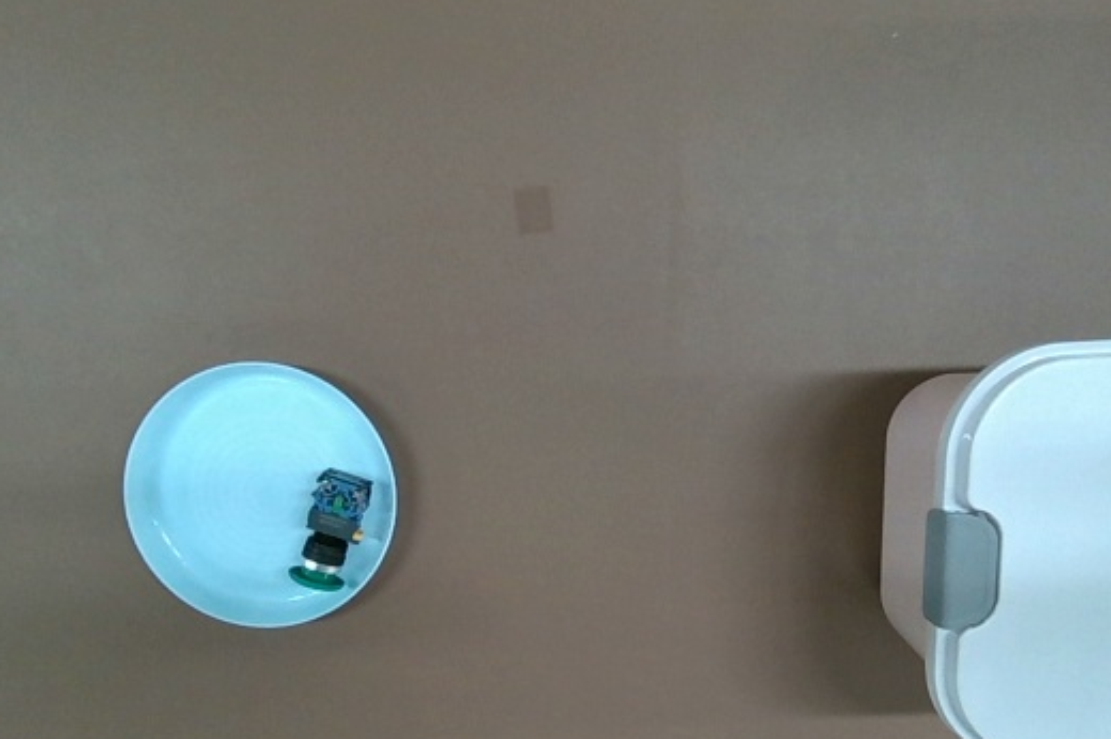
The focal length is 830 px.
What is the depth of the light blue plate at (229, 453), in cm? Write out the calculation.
Physical size ~ 18.3 cm
Edges: (124, 495), (394, 495)
Size in pixels = 394 - 124 = 270 px
Distance from the camera = focal length * physical size / size in pixels = 830 * 18.3 / 270 = 56.3 cm
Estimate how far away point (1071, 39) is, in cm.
54.3
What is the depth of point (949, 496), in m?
0.437
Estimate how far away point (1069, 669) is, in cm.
44.7
